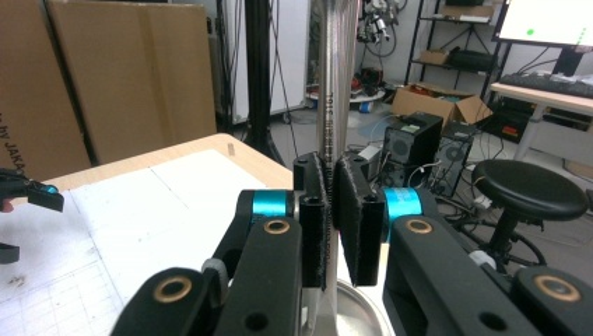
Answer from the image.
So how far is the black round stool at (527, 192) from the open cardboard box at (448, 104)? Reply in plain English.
Just about 1.504 m.
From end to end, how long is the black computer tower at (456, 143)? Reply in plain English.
I'd say 0.430 m.
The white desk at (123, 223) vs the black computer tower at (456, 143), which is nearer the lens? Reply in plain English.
Should be the white desk.
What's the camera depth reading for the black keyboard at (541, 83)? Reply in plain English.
1.276 m, roughly.
